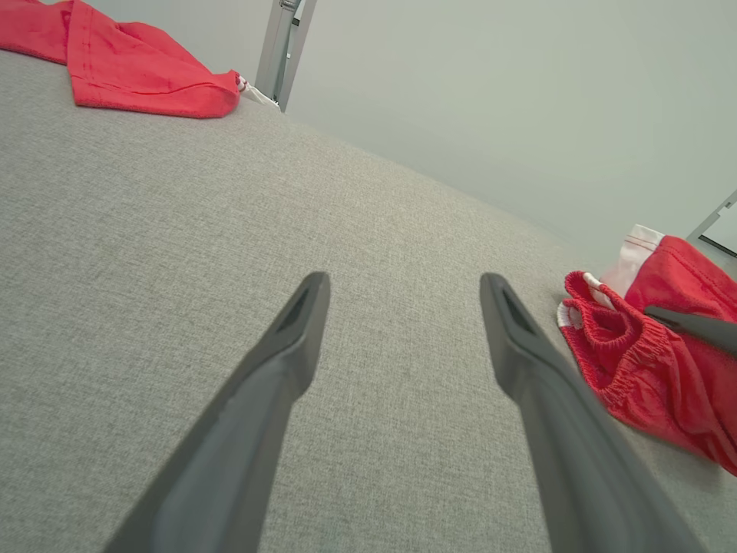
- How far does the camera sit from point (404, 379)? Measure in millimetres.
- Around 213 mm.
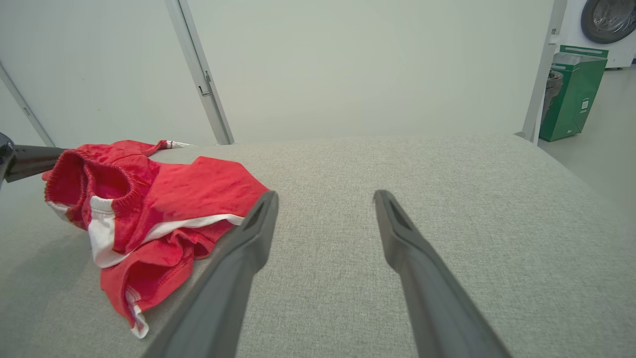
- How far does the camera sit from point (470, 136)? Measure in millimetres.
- Around 420 mm.
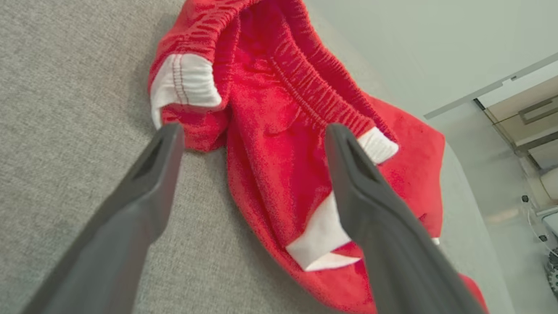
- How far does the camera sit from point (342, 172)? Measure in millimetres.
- Around 85 mm.
